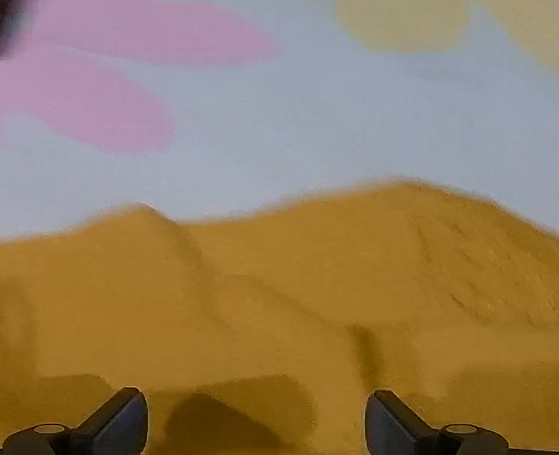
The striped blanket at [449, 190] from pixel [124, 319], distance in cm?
I don't see a striped blanket.
Point to the flower-print white blanket, then give the depth in cm.
[340, 129], 27.7 centimetres
